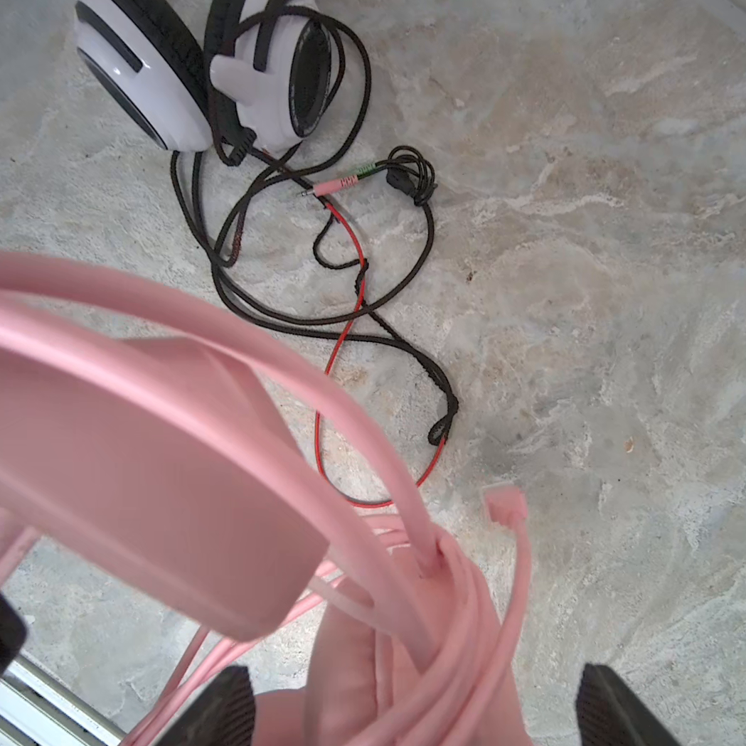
Compared with the jaws, the white-and-black headphones located at x=249, y=81 is further to the left in the image.
From the ear cup located at x=168, y=37, the jaws are off to the right as seen in the photo.
